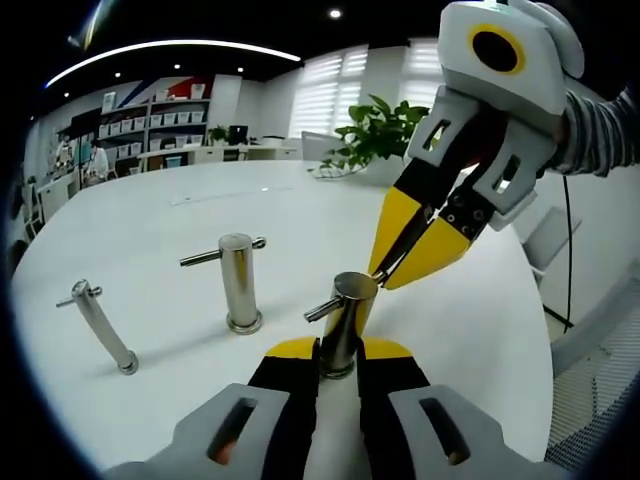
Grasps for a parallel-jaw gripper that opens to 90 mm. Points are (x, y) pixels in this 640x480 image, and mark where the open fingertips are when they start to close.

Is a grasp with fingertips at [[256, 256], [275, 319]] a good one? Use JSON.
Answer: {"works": true}

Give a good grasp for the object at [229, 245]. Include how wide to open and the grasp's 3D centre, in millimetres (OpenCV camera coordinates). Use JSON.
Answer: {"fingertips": [[178, 300], [278, 274]], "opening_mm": 66, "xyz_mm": [-62, 25, 113]}

